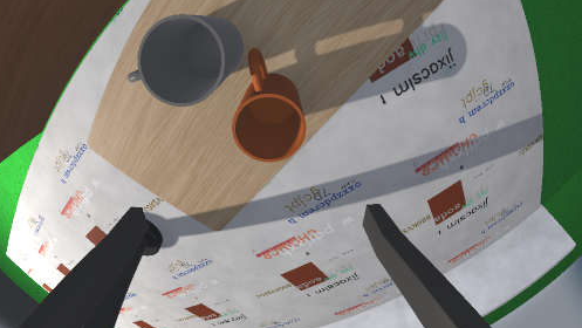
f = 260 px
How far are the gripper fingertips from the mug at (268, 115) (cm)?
I'd put it at 22.4 centimetres.

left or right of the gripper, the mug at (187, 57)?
That's left.

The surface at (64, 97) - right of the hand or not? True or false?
False

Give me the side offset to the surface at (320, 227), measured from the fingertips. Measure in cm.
About 8.5 centimetres right.

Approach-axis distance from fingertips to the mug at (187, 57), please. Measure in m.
That'd be 0.221 metres.

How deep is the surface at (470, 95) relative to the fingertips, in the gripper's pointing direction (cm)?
Close to 21.6 centimetres.

